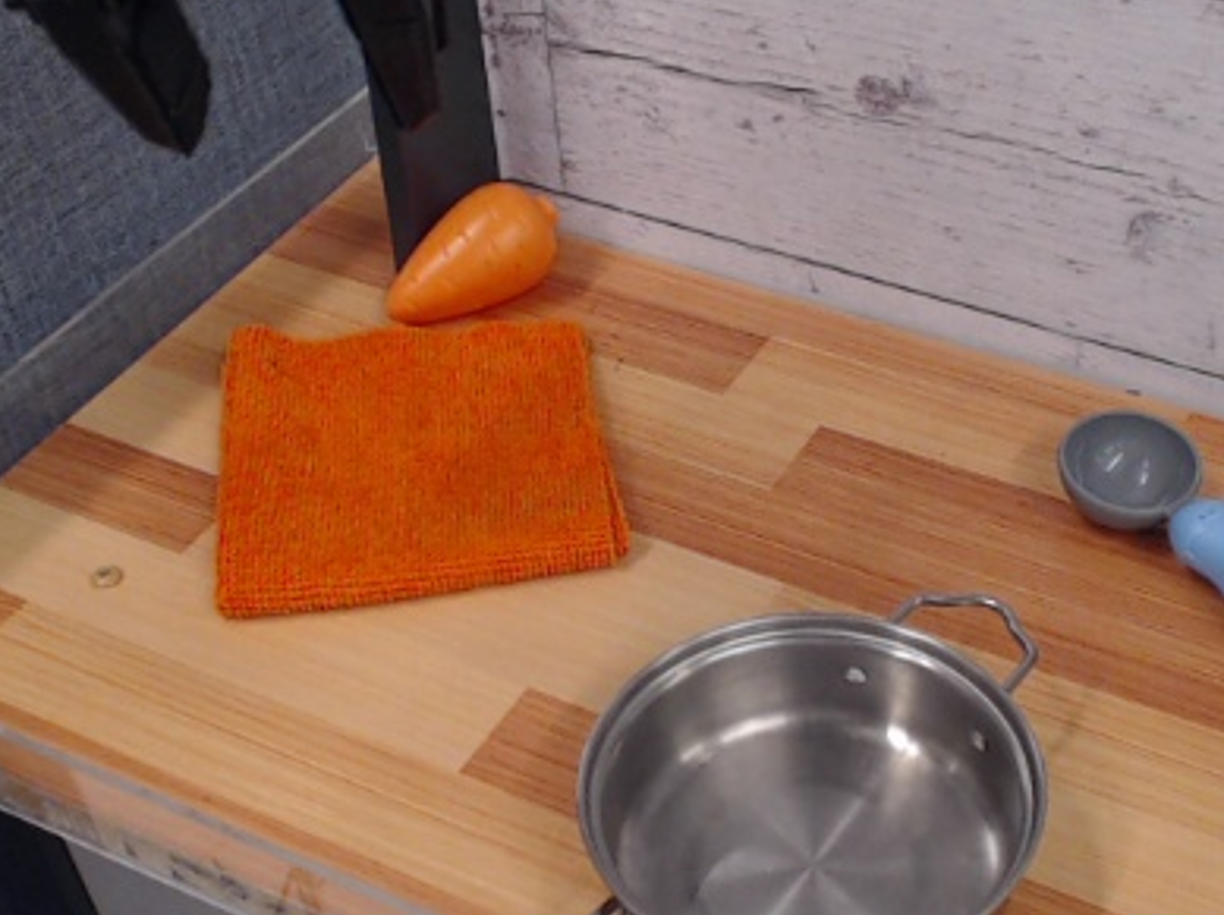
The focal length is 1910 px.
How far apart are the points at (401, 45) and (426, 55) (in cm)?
0.7
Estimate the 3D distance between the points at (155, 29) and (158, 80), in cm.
1.1
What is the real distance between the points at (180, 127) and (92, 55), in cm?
2.8
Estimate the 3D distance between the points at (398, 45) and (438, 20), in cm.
2.9
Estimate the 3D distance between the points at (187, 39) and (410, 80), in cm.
6.2
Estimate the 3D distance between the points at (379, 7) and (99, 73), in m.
0.066
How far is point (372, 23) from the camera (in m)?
0.386
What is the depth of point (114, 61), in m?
0.397
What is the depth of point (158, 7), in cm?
41.3
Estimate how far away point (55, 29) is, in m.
0.390
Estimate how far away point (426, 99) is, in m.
0.407
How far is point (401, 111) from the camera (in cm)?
41.1
